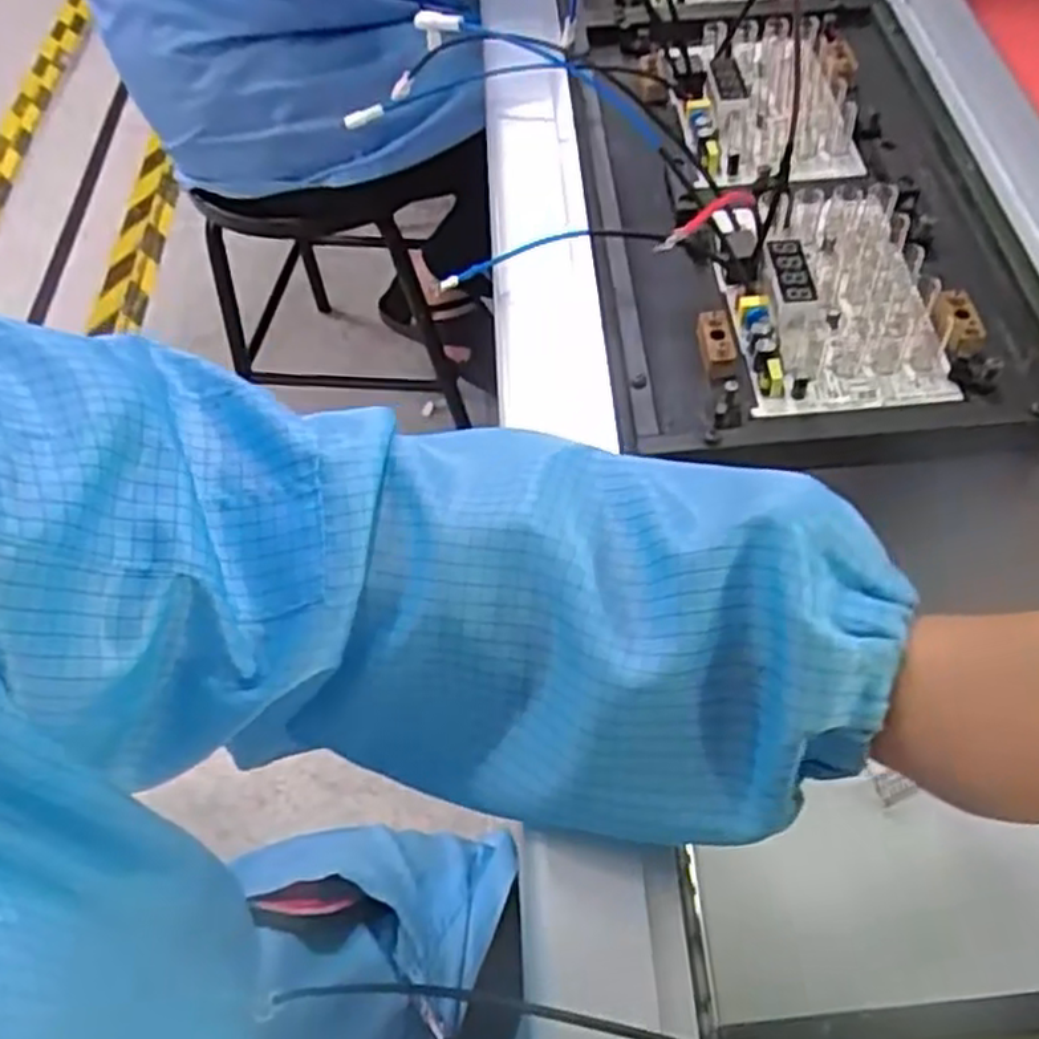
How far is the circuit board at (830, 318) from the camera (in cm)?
42.1
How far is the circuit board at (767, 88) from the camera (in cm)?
50.4
